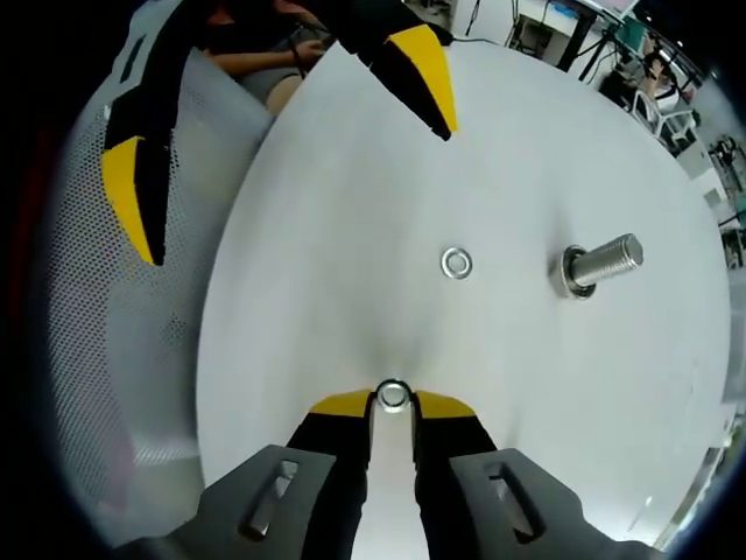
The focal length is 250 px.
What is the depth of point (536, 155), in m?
0.155
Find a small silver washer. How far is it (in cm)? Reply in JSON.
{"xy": [455, 261], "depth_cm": 14.0}
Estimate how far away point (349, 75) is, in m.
0.183
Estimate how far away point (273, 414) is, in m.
0.125
